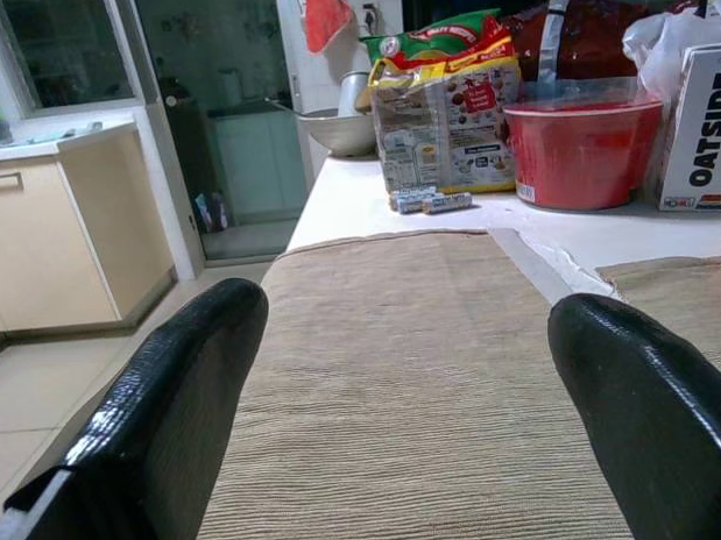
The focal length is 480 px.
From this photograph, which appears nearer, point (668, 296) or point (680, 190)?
point (668, 296)

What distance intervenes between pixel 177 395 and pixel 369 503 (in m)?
0.11

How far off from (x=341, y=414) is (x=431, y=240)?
0.657 ft

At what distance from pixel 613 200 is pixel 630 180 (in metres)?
0.02

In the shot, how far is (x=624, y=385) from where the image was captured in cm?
7.5

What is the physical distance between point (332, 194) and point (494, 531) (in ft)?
1.38

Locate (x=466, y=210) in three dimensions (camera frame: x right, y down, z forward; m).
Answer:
(0.098, -0.056, 0.431)

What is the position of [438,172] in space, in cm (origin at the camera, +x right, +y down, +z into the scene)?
(7.9, -9.8, 47.2)

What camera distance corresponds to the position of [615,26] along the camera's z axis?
1.410ft

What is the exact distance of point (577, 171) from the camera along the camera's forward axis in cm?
37.4

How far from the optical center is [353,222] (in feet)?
1.40

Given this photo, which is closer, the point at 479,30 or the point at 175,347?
the point at 175,347

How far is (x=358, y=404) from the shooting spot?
0.19 m

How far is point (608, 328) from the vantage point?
0.08m

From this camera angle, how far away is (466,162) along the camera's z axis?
1.508 ft

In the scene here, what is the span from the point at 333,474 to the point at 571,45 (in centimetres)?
45.5

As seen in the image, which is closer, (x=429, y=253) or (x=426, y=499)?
(x=426, y=499)

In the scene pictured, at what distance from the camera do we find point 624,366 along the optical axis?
0.07 m

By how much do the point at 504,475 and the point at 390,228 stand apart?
274mm

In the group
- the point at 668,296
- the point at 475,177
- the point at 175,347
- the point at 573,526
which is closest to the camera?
the point at 175,347

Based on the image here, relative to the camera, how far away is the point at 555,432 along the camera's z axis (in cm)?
16.8

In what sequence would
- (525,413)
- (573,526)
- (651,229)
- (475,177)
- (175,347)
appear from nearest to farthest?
(175,347), (573,526), (525,413), (651,229), (475,177)

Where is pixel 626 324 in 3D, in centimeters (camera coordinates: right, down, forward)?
(4.6, 0.9, 7.9)
